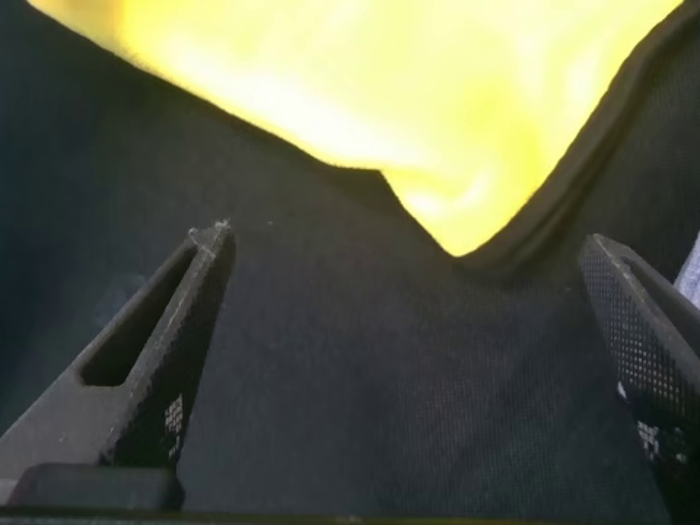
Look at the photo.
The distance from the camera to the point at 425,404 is 21.9 cm.
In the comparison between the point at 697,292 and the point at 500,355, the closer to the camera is the point at 697,292.
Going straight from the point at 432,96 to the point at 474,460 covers 17.0 cm.
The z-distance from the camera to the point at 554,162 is 21.2 cm.
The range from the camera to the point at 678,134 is 20.4 cm.
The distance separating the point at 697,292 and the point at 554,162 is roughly 7.9 cm.
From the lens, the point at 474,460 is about 21.3 cm away.
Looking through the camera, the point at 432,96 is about 22.4 cm away.
